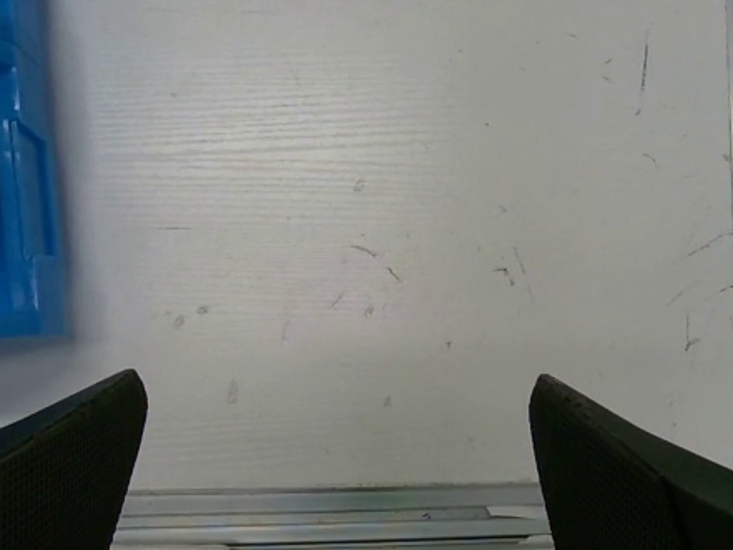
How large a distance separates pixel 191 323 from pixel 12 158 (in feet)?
0.419

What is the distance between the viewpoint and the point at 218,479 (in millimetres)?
377

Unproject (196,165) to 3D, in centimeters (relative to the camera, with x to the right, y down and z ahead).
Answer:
(-10.1, -6.5, 39.2)

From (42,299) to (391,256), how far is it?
193mm

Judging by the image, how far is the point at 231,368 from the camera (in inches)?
15.06

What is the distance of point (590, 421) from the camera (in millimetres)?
110

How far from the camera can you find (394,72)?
0.403 metres

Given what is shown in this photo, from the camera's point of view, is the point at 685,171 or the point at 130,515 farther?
the point at 685,171

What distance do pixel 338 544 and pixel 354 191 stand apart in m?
0.211

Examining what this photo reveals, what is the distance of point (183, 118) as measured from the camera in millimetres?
394

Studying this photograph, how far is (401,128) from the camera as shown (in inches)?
15.75

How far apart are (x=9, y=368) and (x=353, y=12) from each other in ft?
0.970

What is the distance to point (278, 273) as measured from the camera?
1.276 ft

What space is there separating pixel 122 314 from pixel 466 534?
9.59 inches

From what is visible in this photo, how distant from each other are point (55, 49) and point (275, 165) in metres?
0.148

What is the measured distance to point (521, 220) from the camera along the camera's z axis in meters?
0.399

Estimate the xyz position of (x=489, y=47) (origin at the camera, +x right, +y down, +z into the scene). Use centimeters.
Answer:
(7.5, -13.9, 40.7)

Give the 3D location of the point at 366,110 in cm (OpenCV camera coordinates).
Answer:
(0.0, -9.9, 40.0)

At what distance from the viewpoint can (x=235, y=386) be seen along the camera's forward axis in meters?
0.382

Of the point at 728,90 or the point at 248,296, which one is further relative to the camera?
the point at 728,90
